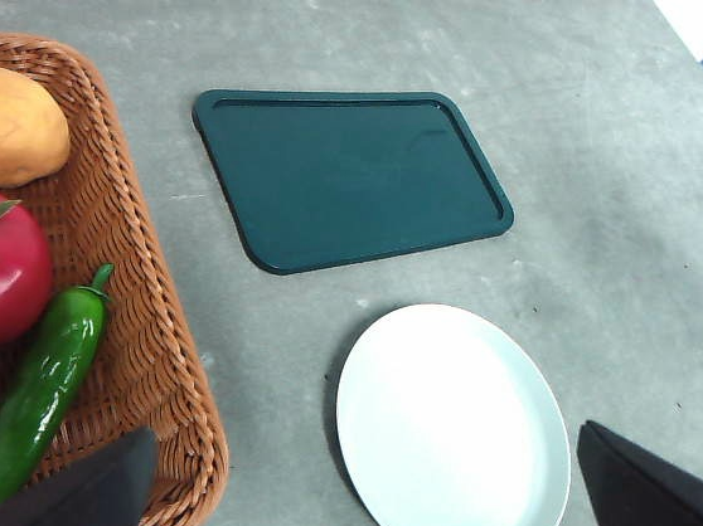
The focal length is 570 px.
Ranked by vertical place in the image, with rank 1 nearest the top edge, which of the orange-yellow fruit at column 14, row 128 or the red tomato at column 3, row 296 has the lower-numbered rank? The orange-yellow fruit.
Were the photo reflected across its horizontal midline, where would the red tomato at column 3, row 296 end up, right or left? Left.
